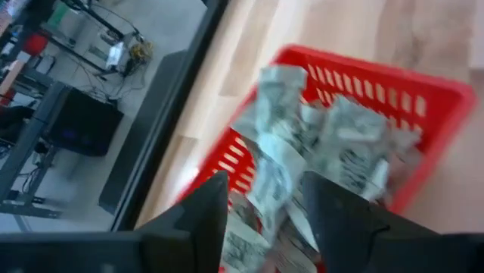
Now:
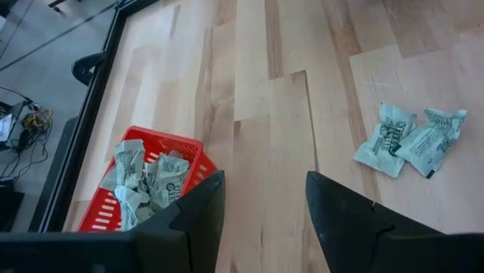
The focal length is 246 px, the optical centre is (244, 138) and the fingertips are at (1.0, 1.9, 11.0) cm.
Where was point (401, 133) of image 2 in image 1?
out of view
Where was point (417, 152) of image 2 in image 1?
out of view
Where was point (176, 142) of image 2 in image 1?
[376, 79]
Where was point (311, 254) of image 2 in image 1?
out of view
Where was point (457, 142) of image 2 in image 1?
out of view
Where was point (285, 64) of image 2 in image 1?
out of view
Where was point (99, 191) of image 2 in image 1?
[227, 132]
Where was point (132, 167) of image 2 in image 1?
[282, 110]
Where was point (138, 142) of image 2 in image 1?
[297, 72]
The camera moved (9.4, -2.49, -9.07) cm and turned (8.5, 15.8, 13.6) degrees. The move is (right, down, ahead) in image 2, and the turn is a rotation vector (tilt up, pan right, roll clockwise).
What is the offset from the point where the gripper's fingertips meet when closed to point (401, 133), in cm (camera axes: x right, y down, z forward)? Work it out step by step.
In image 1: out of view, so can't triangulate
Estimated depth: about 19.3 cm
Right of the camera: about 12.5 cm
Down from the camera: about -0.5 cm
Offset = (right, down, depth) - fingertips = (12.5, -0.5, 19.3) - (1.0, 1.9, 11.0) = (11.5, -2.4, 8.3) cm
Is that point where the fingertips would close? no
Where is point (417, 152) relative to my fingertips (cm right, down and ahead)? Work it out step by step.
In image 1: out of view, so can't triangulate
Estimated depth: about 18.0 cm
Right of the camera = (x - centre x) * depth / focal length = (417 - 244) * 18.0 / 246 = 12.7 cm
Down from the camera = (y - centre y) * depth / focal length = (152 - 138) * 18.0 / 246 = 1.0 cm
Offset = (right, down, depth) - fingertips = (12.7, 1.0, 18.0) - (1.0, 1.9, 11.0) = (11.7, -0.9, 7.0) cm
Is that point where the fingertips would close? no
